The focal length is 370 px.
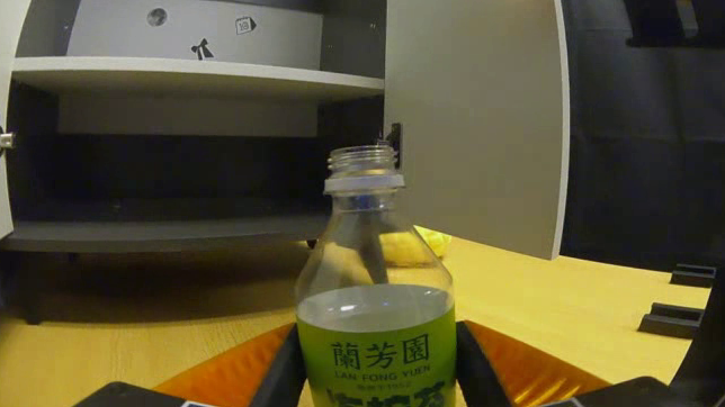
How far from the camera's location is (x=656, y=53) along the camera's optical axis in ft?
2.22

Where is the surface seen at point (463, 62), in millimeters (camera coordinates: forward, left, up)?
(330, -103, 162)

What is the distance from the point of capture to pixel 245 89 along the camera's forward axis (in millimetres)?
457

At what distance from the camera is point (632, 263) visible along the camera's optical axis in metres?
0.83

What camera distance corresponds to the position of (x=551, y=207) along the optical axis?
26.6 cm

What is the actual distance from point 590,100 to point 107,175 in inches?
47.38

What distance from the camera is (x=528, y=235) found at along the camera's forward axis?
28.8cm

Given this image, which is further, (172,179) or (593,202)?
(593,202)

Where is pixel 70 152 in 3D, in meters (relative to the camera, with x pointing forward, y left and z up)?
(0.466, 0.506, 0.076)

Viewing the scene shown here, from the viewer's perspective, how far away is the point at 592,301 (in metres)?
0.41

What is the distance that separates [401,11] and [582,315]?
0.51m

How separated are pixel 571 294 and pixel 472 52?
398mm

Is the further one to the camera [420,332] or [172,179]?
[172,179]

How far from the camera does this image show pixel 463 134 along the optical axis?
1.128 feet

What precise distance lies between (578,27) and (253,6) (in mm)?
936

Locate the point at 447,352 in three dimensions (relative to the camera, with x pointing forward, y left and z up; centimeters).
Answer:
(11.7, -2.9, -6.1)

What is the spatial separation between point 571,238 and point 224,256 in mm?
956

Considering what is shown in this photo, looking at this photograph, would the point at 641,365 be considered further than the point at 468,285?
No

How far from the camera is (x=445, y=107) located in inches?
14.20

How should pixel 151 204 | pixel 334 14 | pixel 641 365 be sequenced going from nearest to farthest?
pixel 641 365 → pixel 151 204 → pixel 334 14

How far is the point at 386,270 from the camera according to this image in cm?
11.4

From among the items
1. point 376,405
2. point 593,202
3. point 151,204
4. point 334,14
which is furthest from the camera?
point 593,202

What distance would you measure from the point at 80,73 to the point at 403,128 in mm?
387
